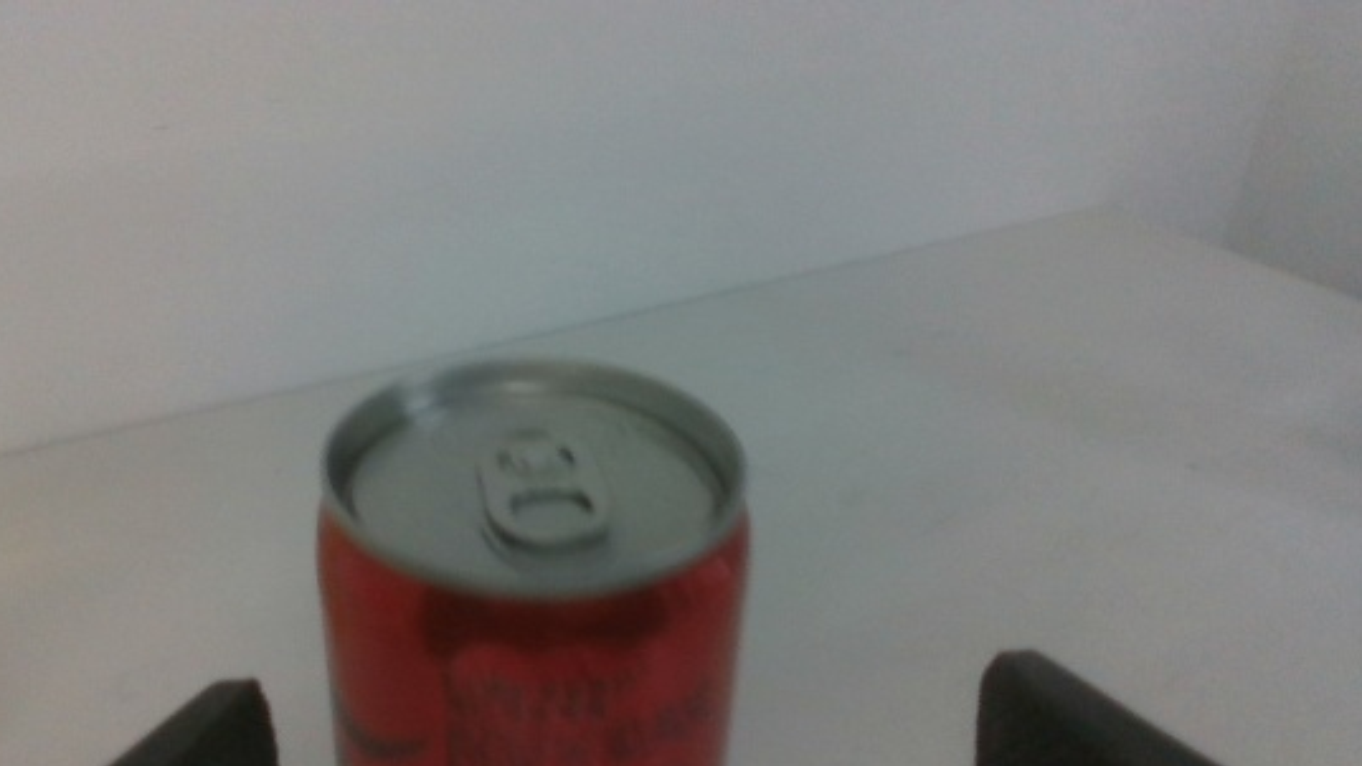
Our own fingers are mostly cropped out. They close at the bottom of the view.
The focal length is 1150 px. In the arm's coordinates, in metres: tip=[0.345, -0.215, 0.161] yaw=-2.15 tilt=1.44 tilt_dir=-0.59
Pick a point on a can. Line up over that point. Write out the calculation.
Can: pixel (536, 516)
Going straight down, the gripper lands: below the picture
Offset right in the picture ≈ -0.011 m
Offset up in the picture ≈ 0.059 m
Picture right, in the arm's axes = (cos(yaw), sin(yaw)) = (cos(-2.15), sin(-2.15)) = (-0.547, -0.837)
Picture up, in the arm's axes = (-sin(yaw), cos(yaw)) = (0.837, -0.547)
Move = offset right × picture right + offset up × picture up = -0.011 × (-0.547, -0.837) + 0.059 × (0.837, -0.547) = (0.055, -0.023) m
Goal = tip + move = (0.345, -0.215) + (0.055, -0.023) = (0.400, -0.238) m
Distance to move = √(0.055² + (-0.023)²) = 0.060 m
Lined up before the move (within 0.02 m)? 0.060 ≥ 0.02, so no
